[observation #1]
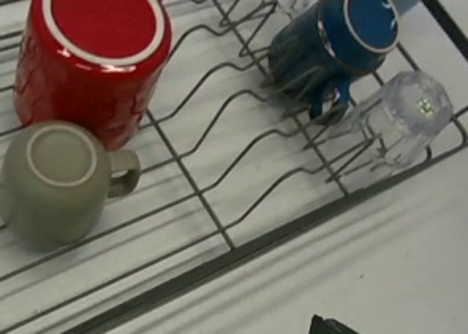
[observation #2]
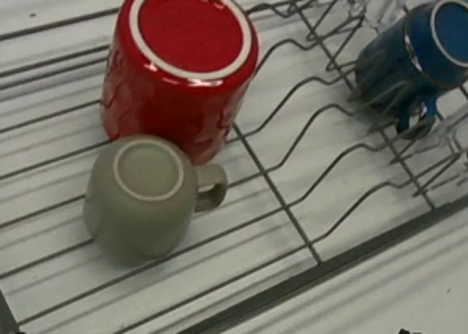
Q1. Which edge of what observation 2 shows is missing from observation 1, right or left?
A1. left

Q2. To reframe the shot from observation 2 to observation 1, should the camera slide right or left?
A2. right

